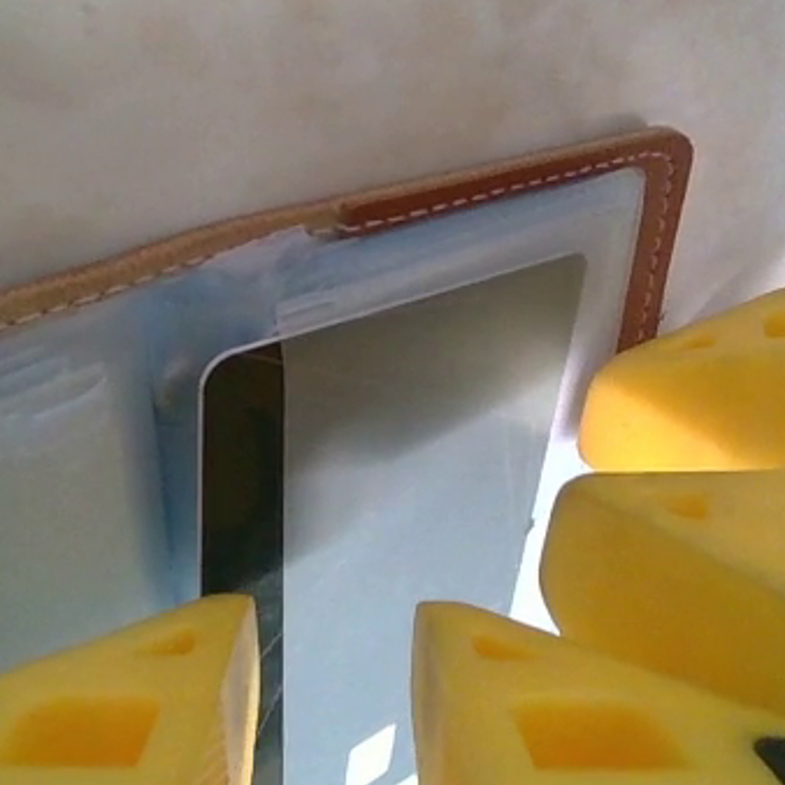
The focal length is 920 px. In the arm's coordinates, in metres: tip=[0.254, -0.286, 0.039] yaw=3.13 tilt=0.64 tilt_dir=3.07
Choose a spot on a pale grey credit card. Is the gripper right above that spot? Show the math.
Pale grey credit card: pixel (416, 442)
Going straight down, the gripper lands at: (257, 557)
Offset right in the image ≈ 0.024 m
Offset up in the image ≈ 0.005 m
Image right, in the arm's axes = (cos(yaw), sin(yaw)) = (cos(3.13), sin(3.13)) = (-1.000, 0.012)
Image up, in the arm's axes = (-sin(yaw), cos(yaw)) = (-0.012, -1.000)
Move = offset right * image right + offset up * image up = 0.024 * (-1.000, 0.012) + 0.005 * (-0.012, -1.000) = (-0.024, -0.005) m
Goal = tip + move = (0.254, -0.286) + (-0.024, -0.005) = (0.230, -0.291) m
Distance to move = sqrt((-0.024)^2 + (-0.005)^2) = 0.025 m
Lined up (within 0.02 m)? 0.025 >= 0.02, so no
